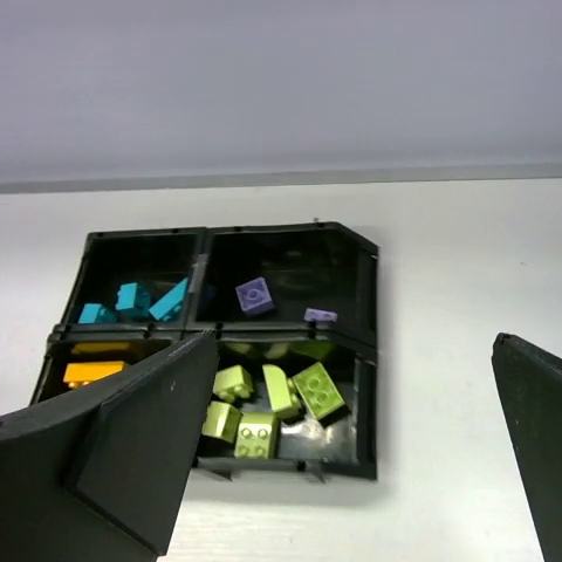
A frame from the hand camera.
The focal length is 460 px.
To bring the tool in line with the lime green curved lego near (281, 391), nudge it left.
To center on the purple brick near (255, 301), the arm must translate left.
The forward offset of the lime green curved lego near (281, 391) from the gripper's fingertips along the gripper's pointing direction is 12.3 centimetres.
With respect to the fingers, the lime green curved brick near (317, 391) is located on the left.
